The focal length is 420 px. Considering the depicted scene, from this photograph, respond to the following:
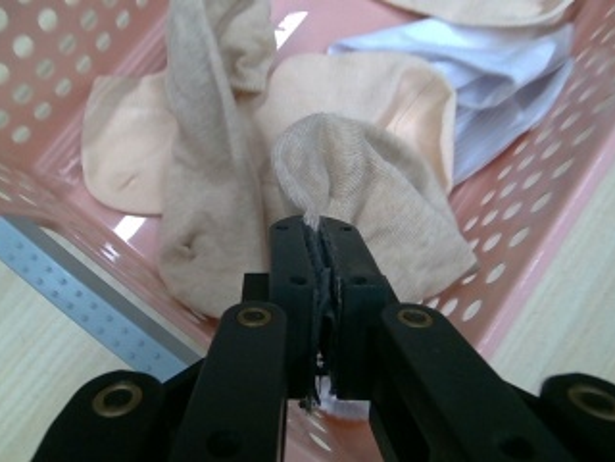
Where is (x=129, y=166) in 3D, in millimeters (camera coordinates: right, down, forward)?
(-89, -32, 202)

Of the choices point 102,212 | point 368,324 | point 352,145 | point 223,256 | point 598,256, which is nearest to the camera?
point 368,324

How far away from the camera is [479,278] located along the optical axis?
15.1 cm

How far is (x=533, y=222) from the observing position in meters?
0.144

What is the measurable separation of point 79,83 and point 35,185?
55mm

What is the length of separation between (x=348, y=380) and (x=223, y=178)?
117mm

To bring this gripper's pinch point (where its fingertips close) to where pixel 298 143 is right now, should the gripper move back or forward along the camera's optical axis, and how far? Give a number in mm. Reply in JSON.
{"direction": "forward", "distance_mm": 38}

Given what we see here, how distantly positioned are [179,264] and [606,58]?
200mm

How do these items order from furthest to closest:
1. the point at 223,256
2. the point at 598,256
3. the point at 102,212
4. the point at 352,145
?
the point at 598,256 → the point at 102,212 → the point at 223,256 → the point at 352,145

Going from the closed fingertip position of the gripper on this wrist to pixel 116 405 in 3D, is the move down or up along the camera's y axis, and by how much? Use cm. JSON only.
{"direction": "down", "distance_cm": 1.7}

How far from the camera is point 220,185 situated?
0.589 ft

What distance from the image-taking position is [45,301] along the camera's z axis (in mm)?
196

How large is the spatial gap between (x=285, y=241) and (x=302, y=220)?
2.5cm

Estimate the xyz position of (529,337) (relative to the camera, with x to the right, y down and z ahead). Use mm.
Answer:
(108, 52, 212)

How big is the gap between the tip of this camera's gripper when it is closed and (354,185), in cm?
4.9

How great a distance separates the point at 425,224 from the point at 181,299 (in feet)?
0.339

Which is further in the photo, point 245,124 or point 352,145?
point 245,124

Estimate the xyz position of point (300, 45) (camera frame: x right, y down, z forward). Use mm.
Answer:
(-4, -100, 225)

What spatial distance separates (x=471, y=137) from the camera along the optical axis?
0.210 m

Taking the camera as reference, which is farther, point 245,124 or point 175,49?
point 245,124

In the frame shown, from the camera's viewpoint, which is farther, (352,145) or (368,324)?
(352,145)

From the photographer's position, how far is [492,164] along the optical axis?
21.6 cm

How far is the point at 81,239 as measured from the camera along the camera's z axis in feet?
0.518

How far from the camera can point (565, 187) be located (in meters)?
0.140

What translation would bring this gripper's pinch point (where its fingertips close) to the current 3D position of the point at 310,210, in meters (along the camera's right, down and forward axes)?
(0.000, -0.014, 0.024)

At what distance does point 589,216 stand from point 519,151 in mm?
57

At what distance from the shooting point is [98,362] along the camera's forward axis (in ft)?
0.636
